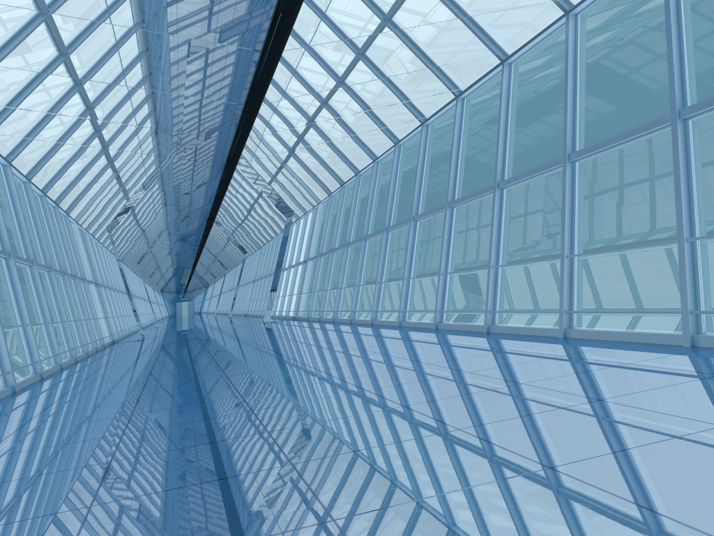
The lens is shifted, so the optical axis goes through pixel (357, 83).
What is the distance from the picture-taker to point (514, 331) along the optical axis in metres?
8.37

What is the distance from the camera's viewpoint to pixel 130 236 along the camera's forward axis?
83.7 ft

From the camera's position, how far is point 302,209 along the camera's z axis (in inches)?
1001

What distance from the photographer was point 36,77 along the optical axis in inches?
320

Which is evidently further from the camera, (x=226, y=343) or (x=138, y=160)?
(x=226, y=343)

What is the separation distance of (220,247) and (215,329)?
7.62 m

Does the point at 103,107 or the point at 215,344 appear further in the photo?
the point at 215,344

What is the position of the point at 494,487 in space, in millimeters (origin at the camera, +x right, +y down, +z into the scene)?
(584, 1710, 2504)

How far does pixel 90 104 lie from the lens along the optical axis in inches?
357

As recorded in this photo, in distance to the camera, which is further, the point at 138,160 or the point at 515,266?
the point at 515,266

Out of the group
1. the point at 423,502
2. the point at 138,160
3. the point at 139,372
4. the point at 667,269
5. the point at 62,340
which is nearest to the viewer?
the point at 423,502

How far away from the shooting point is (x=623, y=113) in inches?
1906

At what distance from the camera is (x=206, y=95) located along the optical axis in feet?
27.4

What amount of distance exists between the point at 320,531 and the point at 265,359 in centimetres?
738

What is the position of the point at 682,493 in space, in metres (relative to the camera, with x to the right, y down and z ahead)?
(1.22, 1.53, 2.21)

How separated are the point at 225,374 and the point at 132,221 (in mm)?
14754

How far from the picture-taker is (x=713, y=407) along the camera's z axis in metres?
3.31

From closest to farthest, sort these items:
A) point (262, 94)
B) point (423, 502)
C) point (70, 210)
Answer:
point (423, 502) < point (262, 94) < point (70, 210)

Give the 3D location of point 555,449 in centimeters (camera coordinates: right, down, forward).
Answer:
(98, 180, 291)

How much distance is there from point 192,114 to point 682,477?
7.92m

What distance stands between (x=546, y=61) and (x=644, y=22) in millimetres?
11598

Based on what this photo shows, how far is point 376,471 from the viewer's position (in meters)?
2.92

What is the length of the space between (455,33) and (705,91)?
51585mm
